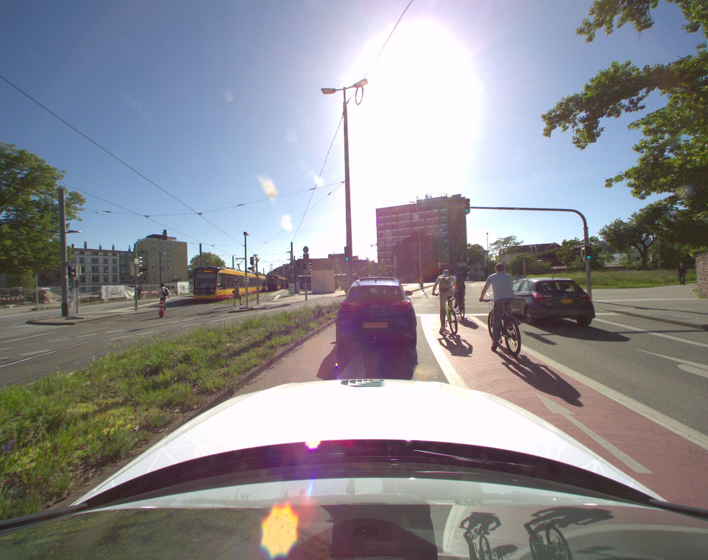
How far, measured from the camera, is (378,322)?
555 centimetres

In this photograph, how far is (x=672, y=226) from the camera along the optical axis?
12.4 meters

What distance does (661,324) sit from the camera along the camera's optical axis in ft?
26.6

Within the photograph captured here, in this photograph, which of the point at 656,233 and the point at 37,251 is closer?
the point at 656,233

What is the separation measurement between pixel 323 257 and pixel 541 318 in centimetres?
6380

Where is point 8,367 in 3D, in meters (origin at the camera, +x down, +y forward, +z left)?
(1.81, 5.44, 7.19)

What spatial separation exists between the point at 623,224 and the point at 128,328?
62342 millimetres

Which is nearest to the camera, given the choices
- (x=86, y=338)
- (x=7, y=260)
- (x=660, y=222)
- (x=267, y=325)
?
(x=267, y=325)

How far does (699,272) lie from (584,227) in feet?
24.1

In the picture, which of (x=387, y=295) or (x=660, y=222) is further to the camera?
(x=660, y=222)

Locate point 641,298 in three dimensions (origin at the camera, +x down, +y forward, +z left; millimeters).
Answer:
(1085, 14459, -15436)

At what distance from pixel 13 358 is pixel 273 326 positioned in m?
5.99

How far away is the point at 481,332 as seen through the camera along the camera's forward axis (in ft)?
24.1

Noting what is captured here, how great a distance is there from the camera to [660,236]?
42.5ft

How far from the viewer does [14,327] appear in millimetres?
12092

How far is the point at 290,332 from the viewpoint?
7.03m

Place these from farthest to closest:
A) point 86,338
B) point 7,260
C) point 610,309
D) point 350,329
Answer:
1. point 7,260
2. point 610,309
3. point 86,338
4. point 350,329

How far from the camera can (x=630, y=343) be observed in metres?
5.93

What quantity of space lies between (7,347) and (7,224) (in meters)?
43.4

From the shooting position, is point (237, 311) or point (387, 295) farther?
point (237, 311)

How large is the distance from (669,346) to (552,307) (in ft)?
8.18

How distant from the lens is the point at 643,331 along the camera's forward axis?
715 cm

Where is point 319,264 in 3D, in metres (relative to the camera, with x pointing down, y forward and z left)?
(-3.67, 70.10, 10.51)
